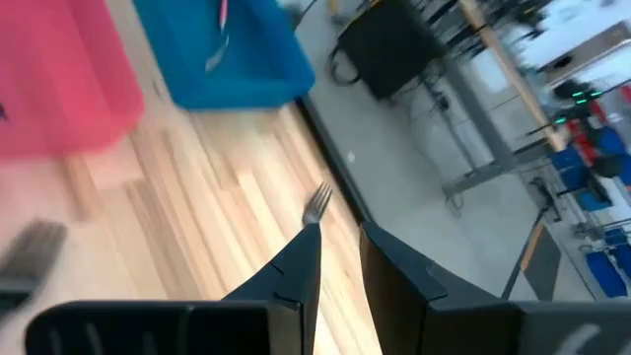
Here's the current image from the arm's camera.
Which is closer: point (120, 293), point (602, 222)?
Point (120, 293).
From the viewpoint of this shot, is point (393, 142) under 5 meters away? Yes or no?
Yes.
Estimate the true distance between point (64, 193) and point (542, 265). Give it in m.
4.14 meters.
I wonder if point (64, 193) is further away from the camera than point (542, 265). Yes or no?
No.
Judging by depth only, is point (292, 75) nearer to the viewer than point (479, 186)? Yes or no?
Yes.
